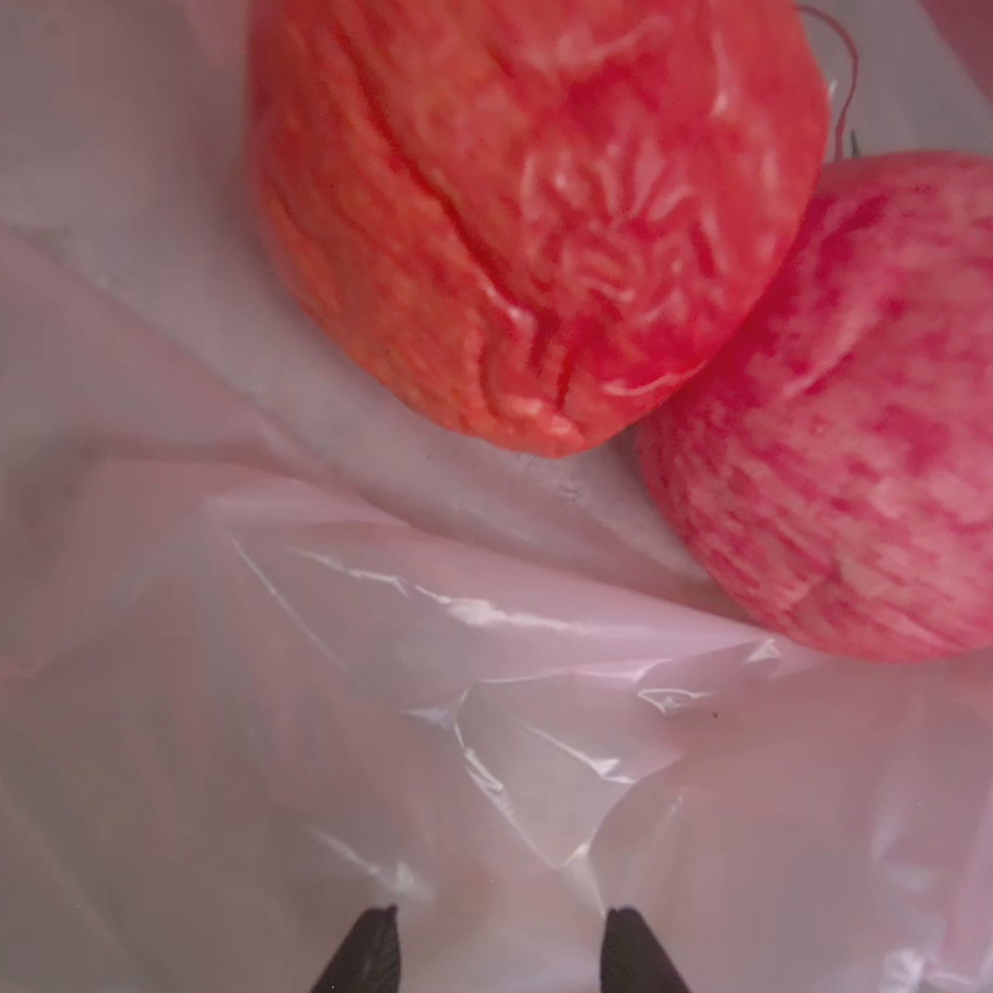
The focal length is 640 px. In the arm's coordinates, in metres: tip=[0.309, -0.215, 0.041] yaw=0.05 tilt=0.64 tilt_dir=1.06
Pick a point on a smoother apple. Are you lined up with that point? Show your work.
Smoother apple: pixel (924, 411)
Spot straight below the gripper: (459, 862)
Offset right in the picture ≈ 0.044 m
Offset up in the picture ≈ 0.068 m
Picture right, in the arm's axes = (cos(yaw), sin(yaw)) = (cos(0.05), sin(0.05)) = (0.999, 0.050)
Picture up, in the arm's axes = (-sin(yaw), cos(yaw)) = (-0.050, 0.999)
Move = offset right × picture right + offset up × picture up = 0.044 × (0.999, 0.050) + 0.068 × (-0.050, 0.999) = (0.041, 0.070) m
Goal = tip + move = (0.309, -0.215) + (0.041, 0.070) = (0.350, -0.145) m
Distance to move = √(0.041² + 0.070²) = 0.081 m
Lined up (within 0.02 m)? 0.081 ≥ 0.02, so no
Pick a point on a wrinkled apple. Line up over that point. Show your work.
Wrinkled apple: pixel (535, 201)
Spot straight below the gripper: (459, 862)
Offset right in the picture ≈ -0.011 m, after correcting for the viewing angle (in raw pixels, the point is right of the landing spot)
Offset up in the picture ≈ 0.083 m
Picture right, in the arm's axes = (cos(yaw), sin(yaw)) = (cos(0.05), sin(0.05)) = (0.999, 0.050)
Picture up, in the arm's axes = (-sin(yaw), cos(yaw)) = (-0.050, 0.999)
Move = offset right × picture right + offset up × picture up = -0.011 × (0.999, 0.050) + 0.083 × (-0.050, 0.999) = (-0.015, 0.082) m
Goal = tip + move = (0.309, -0.215) + (-0.015, 0.082) = (0.294, -0.133) m
Distance to move = √((-0.015)² + 0.082²) = 0.083 m
Already lined up (within 0.02 m)? 0.083 ≥ 0.02, so no
